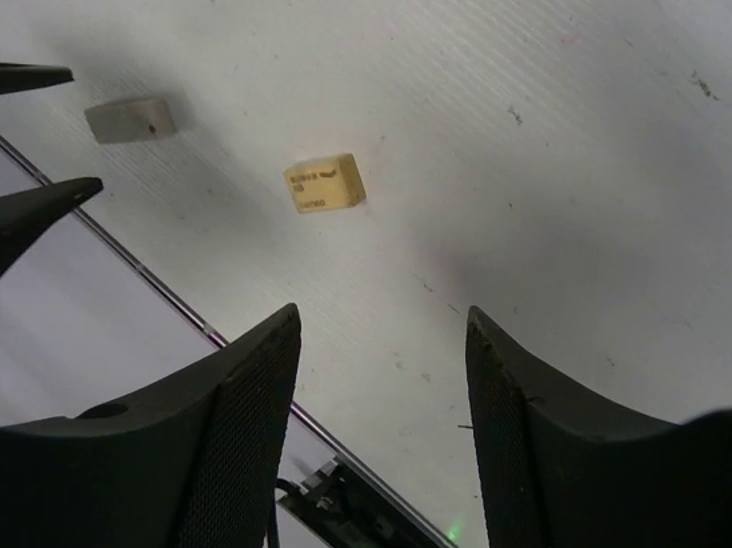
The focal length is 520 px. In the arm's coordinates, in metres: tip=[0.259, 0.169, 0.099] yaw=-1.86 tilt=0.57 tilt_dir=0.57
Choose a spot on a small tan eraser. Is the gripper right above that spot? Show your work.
Small tan eraser: pixel (326, 183)
Spot straight below the gripper: (481, 201)
Gap right in the image ≈ -0.068 m
Gap up in the image ≈ 0.000 m
Image right, in the arm's axes = (cos(yaw), sin(yaw)) = (cos(-1.86), sin(-1.86)) = (-0.285, -0.958)
Image up, in the arm's axes = (-sin(yaw), cos(yaw)) = (0.958, -0.285)
Move = gap right × image right + gap up × image up = -0.068 × (-0.285, -0.958) + 0.000 × (0.958, -0.285) = (0.019, 0.065) m
Goal = tip + move = (0.259, 0.169) + (0.019, 0.065) = (0.278, 0.234) m
Length of the move = √(0.019² + 0.065²) = 0.068 m
Lined up (within 0.02 m)? 0.068 ≥ 0.02, so no
